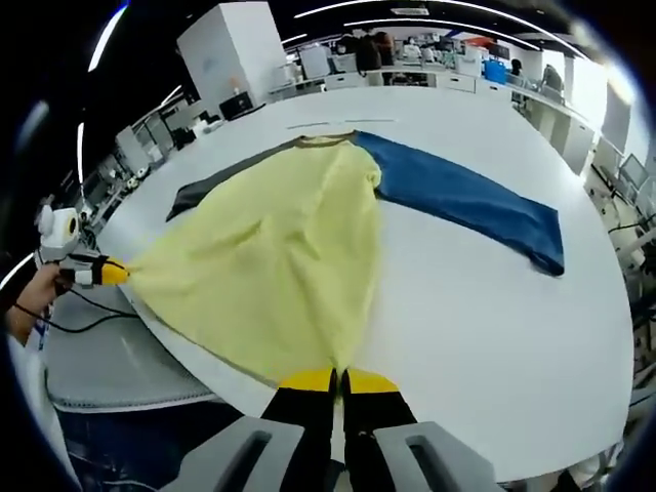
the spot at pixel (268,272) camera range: 19.3 cm
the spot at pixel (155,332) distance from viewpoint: 20.8 cm
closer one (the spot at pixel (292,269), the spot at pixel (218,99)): the spot at pixel (292,269)
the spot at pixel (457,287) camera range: 15.5 cm
